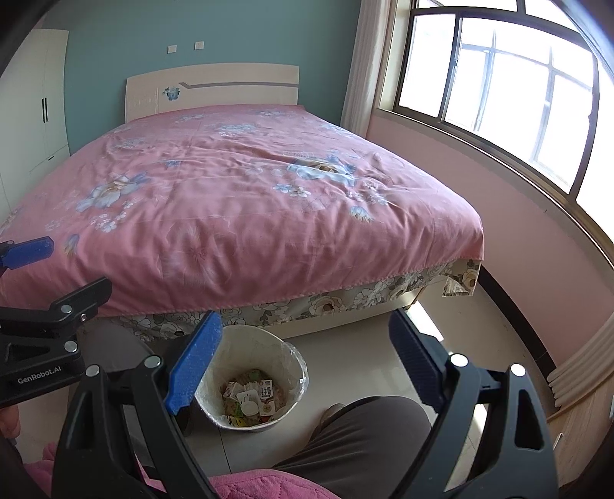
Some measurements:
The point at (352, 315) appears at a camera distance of 33.0 in.
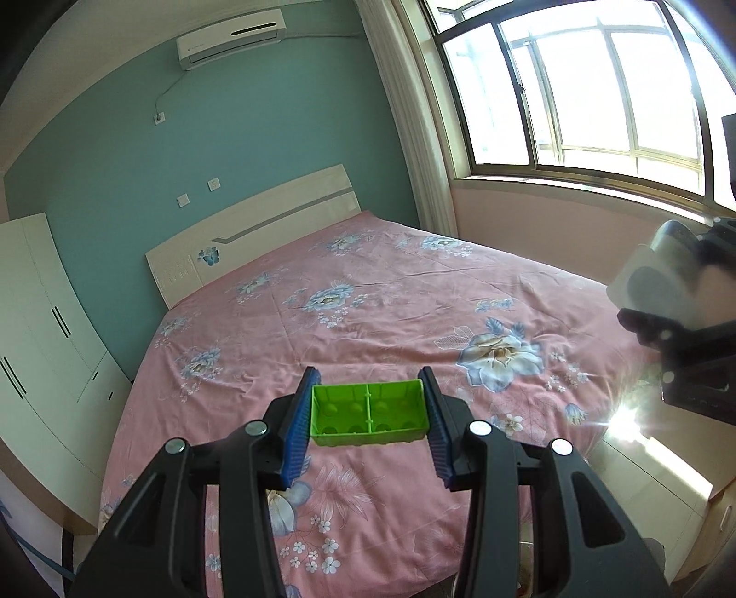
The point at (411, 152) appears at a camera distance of 80.5 in.
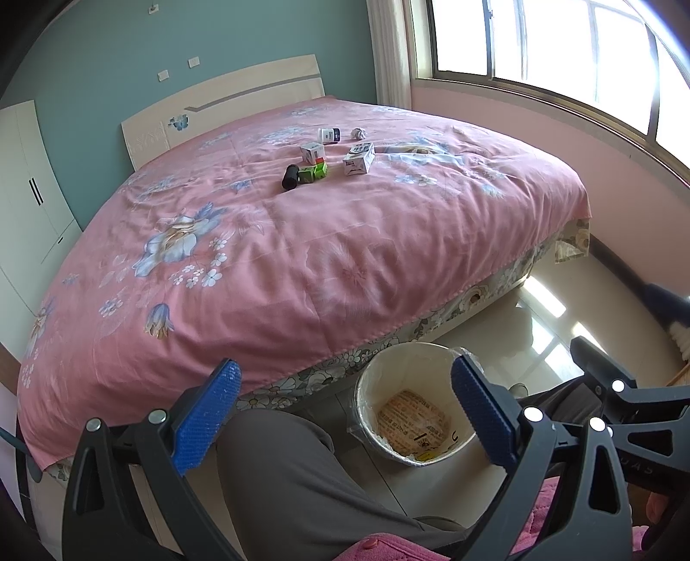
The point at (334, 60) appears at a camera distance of 68.9 in.
